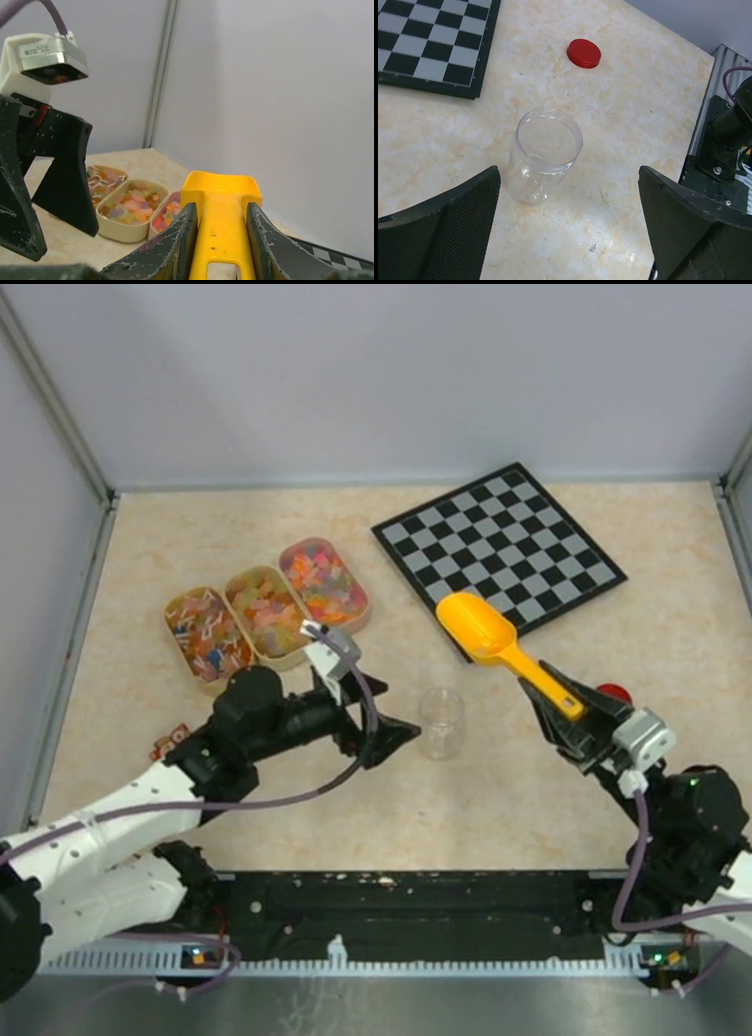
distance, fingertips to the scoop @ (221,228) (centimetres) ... 1.7
